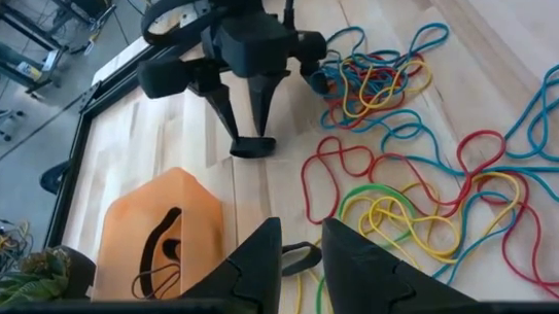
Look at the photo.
How big is the gap between the gripper tips and the small potted plant near <55, 277>? In centimeters, please. Answer: 37.9 cm
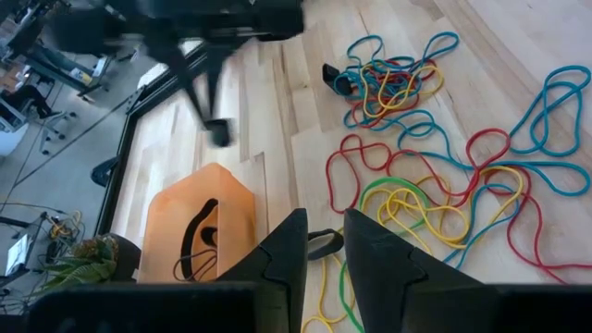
How big is the gap between the gripper tips and the small potted plant near <102, 262>? In centimeters, please. Answer: 38.3 cm
